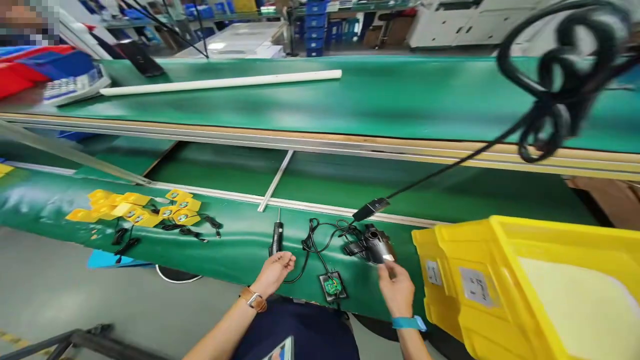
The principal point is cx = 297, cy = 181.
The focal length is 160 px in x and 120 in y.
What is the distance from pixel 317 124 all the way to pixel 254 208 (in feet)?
1.800

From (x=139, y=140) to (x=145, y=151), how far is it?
3.39 inches

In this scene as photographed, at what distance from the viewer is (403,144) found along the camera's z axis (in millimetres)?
264

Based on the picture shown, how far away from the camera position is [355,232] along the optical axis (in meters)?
0.578

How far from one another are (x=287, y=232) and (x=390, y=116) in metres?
0.644

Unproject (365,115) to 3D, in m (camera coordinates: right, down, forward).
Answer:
(0.194, -0.250, 0.446)

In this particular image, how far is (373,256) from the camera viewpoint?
524mm

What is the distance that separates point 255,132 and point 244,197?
22.52 inches

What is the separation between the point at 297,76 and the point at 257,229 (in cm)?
70.4

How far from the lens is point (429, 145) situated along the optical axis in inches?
10.31

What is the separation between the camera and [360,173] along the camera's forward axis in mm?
832

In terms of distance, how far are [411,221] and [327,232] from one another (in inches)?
13.78

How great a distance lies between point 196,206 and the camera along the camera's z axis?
0.726 m

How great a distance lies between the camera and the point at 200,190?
0.809m

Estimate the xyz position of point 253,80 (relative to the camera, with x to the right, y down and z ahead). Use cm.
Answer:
(-10.2, -31.7, 37.0)

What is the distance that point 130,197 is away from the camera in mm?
762

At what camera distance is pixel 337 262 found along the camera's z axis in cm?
56.9

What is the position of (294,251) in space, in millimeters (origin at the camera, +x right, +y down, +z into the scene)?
(-11, 355, 605)
